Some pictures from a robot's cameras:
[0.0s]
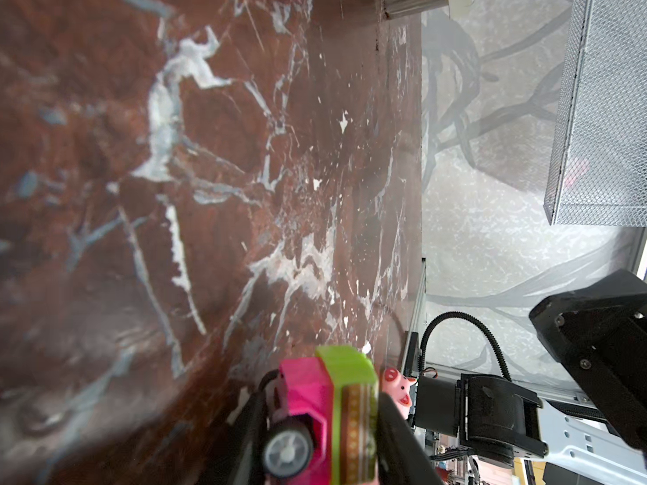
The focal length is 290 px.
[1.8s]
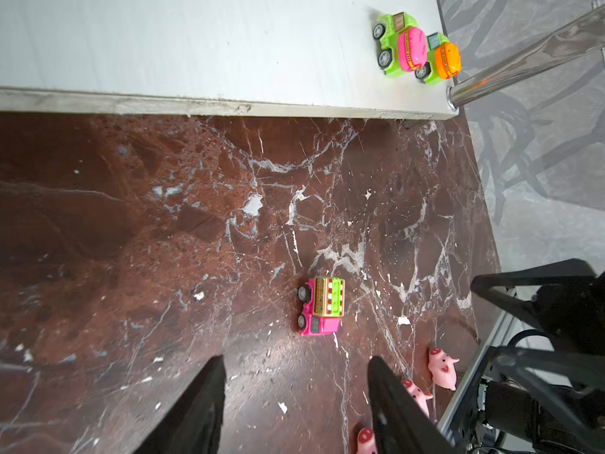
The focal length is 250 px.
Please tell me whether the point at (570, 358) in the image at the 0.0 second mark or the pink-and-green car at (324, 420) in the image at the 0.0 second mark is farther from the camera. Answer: The point at (570, 358) in the image at the 0.0 second mark.
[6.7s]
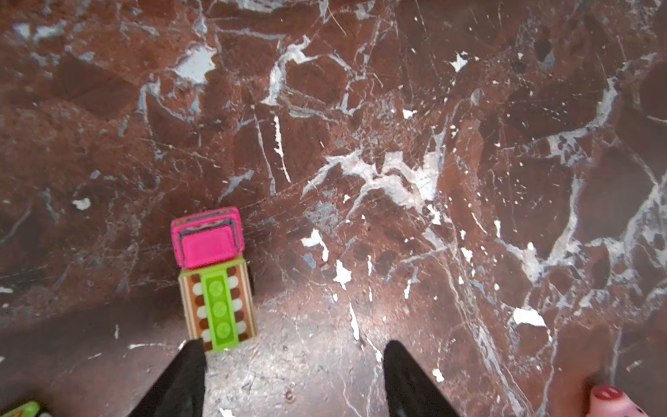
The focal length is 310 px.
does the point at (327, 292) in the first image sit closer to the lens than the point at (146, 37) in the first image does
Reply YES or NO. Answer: NO.
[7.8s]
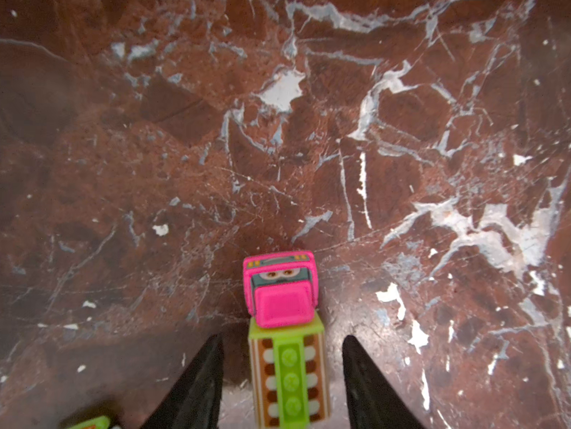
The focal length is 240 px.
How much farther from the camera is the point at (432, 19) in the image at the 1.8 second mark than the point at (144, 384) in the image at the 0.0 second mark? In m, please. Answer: 0.267m.
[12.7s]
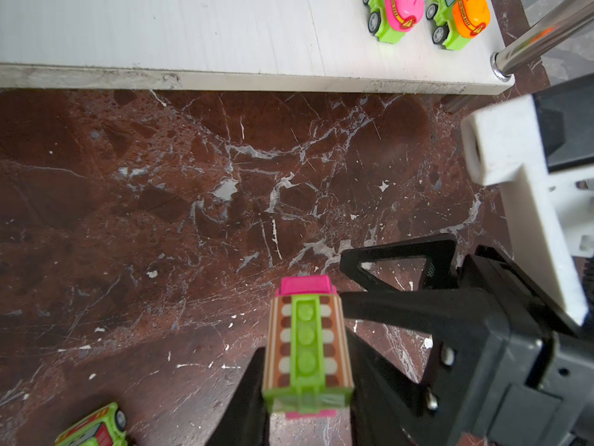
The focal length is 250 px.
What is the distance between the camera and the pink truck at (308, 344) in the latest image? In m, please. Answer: About 0.075m.
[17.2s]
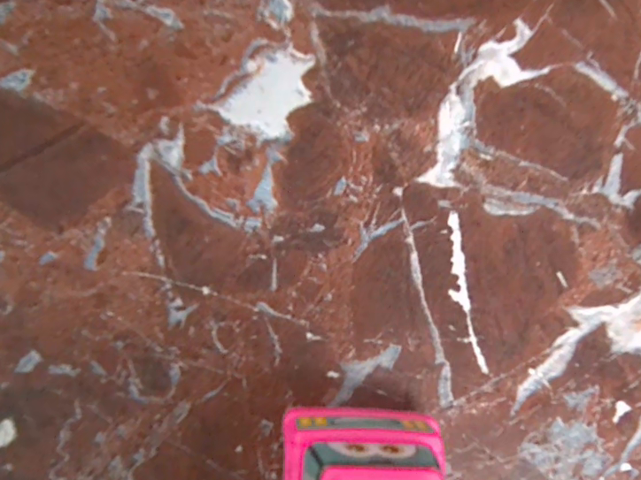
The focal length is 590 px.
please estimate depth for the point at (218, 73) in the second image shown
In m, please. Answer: About 0.137m.
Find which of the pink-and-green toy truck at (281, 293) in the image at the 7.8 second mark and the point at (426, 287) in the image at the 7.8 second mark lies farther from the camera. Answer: The point at (426, 287) in the image at the 7.8 second mark.
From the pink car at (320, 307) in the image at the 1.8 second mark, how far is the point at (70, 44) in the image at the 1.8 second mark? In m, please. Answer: About 0.201m.
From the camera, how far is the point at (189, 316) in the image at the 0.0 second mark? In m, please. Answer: About 0.074m.
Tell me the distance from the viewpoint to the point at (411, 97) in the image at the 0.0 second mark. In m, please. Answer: About 0.403m.
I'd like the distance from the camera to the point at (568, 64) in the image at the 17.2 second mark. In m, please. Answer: About 0.135m.
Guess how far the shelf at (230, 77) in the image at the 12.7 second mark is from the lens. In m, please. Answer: About 0.161m.
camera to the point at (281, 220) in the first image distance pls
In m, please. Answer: About 0.111m.
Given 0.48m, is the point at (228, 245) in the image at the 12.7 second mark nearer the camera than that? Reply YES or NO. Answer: YES.
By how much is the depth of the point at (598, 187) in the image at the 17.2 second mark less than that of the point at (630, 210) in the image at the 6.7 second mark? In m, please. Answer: 0.127m.
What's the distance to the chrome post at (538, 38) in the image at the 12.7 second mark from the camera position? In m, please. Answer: About 0.212m.
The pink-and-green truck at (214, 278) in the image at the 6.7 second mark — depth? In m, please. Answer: About 0.115m.
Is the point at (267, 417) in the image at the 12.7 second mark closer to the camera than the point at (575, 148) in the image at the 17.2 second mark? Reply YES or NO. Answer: YES.
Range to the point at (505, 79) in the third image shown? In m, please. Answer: About 0.213m.
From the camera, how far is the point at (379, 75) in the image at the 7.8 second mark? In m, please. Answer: About 0.111m.
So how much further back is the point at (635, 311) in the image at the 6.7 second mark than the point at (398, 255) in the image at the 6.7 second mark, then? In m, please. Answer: About 0.076m.
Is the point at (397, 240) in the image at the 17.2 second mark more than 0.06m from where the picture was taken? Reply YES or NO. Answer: YES.
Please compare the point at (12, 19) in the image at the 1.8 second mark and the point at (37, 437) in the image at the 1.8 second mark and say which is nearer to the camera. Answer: The point at (12, 19) in the image at the 1.8 second mark.
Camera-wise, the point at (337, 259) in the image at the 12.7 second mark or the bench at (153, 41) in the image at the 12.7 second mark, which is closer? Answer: The bench at (153, 41) in the image at the 12.7 second mark.
